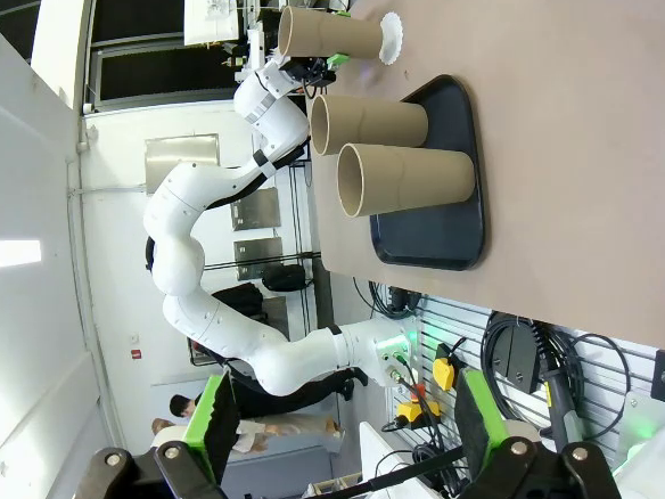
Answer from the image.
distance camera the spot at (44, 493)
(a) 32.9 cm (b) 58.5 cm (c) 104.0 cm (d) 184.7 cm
(d) 184.7 cm
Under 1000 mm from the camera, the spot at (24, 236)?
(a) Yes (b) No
(b) No
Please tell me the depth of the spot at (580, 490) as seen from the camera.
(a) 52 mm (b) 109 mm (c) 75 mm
(c) 75 mm
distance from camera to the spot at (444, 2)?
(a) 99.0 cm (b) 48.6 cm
(b) 48.6 cm
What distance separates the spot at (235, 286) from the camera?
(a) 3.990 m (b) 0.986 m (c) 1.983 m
(a) 3.990 m
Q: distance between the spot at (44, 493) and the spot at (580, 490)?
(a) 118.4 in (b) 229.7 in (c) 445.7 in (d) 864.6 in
(a) 118.4 in
